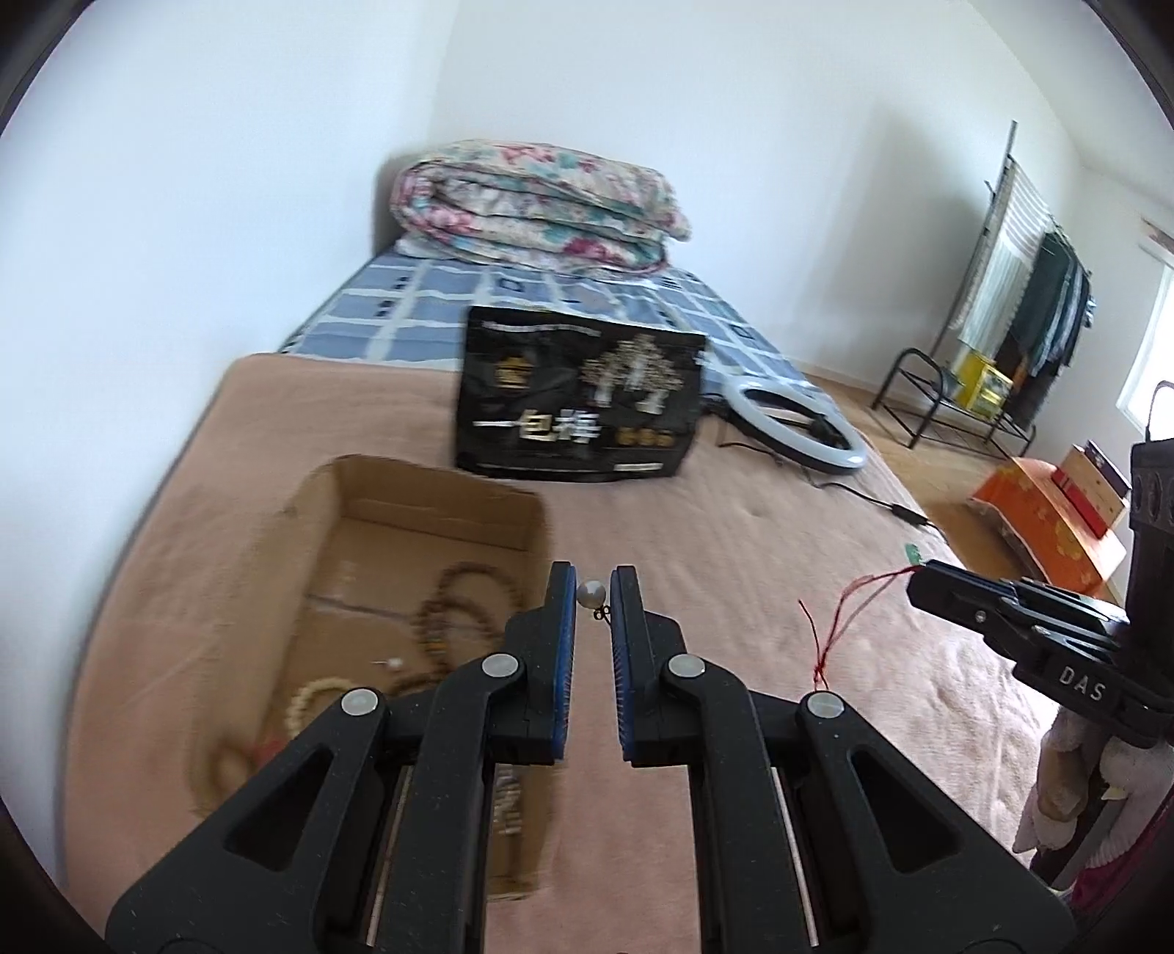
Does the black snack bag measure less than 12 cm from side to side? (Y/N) N
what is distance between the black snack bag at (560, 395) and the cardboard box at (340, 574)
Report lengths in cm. 23.6
